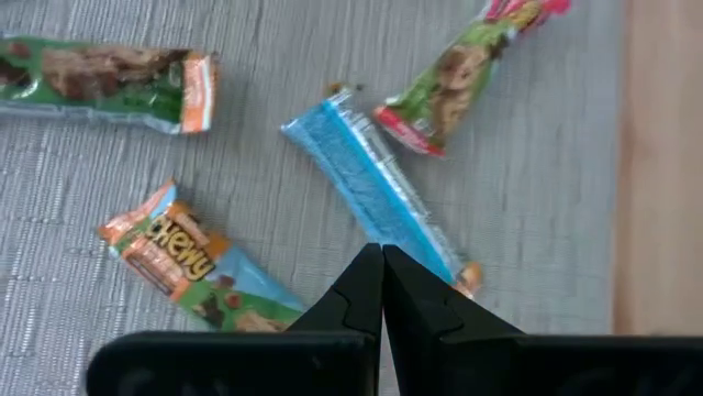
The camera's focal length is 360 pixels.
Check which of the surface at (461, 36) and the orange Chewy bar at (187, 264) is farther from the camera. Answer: The surface at (461, 36)
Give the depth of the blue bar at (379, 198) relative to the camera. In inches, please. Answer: 7 inches
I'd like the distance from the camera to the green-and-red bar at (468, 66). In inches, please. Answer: 7 inches
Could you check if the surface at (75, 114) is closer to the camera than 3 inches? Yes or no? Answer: No
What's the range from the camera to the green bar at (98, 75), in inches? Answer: 6 inches
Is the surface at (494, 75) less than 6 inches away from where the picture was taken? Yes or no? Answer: No
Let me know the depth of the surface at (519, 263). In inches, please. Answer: 8 inches
